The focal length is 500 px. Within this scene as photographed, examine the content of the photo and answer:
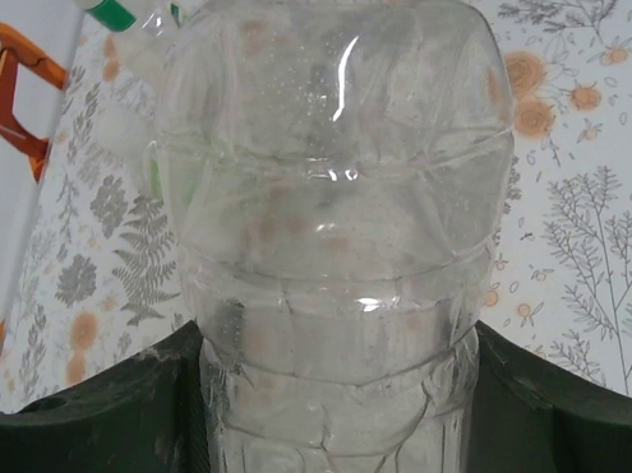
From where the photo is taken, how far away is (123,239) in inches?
21.37

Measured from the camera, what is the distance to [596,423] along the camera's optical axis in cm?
5.9

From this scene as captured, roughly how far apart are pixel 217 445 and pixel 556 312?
0.29m

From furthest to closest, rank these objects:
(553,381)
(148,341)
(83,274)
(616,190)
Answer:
(83,274) > (148,341) > (616,190) > (553,381)

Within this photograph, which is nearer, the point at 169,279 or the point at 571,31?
the point at 571,31

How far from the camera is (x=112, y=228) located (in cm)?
55.4

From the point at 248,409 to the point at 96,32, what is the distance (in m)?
0.69

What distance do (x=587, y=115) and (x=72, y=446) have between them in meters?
0.39

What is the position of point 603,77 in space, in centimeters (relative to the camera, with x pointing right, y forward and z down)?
(21.2, 36.0, -11.8)

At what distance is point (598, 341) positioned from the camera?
1.044 feet

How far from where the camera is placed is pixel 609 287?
1.060 feet

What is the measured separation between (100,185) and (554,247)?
48.2 centimetres

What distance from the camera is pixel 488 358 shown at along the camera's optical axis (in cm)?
10.0

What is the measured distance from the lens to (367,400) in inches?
3.94

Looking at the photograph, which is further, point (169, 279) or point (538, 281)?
point (169, 279)

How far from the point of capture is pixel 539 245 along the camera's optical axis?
350 mm

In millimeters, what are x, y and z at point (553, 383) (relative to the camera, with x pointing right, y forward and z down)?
(41, 84, 25)

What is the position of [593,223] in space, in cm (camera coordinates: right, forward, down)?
(19.2, 33.8, -0.9)

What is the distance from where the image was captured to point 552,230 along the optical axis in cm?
34.9

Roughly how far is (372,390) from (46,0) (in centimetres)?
78.0

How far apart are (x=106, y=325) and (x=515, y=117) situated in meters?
0.44

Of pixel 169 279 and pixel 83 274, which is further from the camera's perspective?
pixel 83 274

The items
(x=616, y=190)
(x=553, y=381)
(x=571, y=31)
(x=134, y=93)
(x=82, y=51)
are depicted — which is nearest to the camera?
(x=553, y=381)
